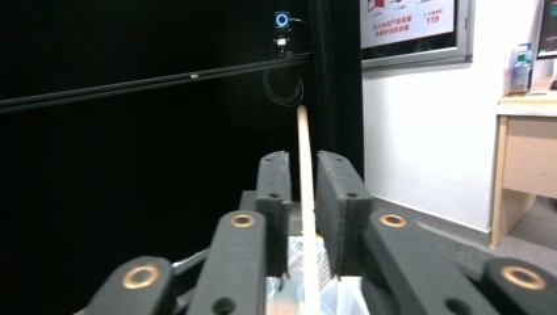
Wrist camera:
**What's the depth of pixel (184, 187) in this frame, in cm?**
133.8 centimeters

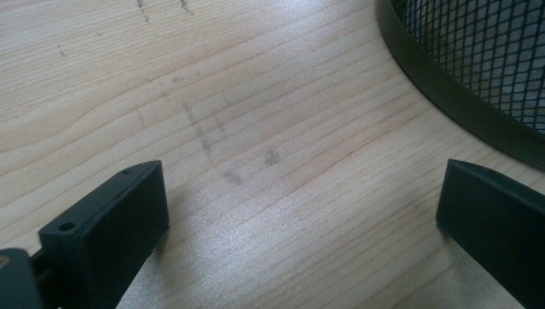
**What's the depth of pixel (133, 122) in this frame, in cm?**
11.9 centimeters

